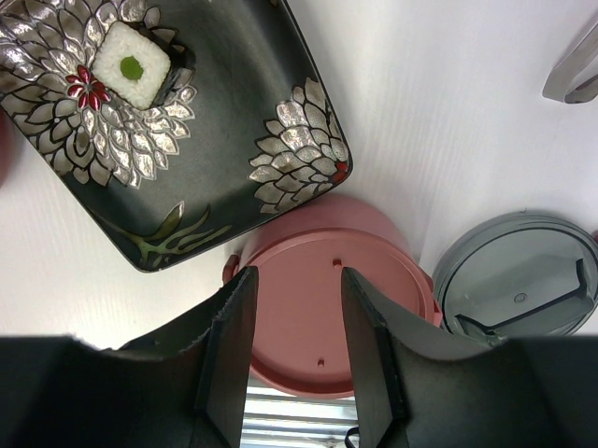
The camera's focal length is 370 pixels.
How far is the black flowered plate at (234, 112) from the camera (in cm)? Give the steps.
Physical size ≈ 19.6 cm
Opposite edges: (39, 154), (302, 37)
Size in pixels = √((302 − 39)² + (154 − 37)²) = 288 px
Depth = focal length × physical size ÷ size in pixels = 370 × 19.6 ÷ 288 = 25.2 cm
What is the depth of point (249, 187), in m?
0.273
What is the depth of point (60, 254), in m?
0.311
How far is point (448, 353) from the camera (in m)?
0.066
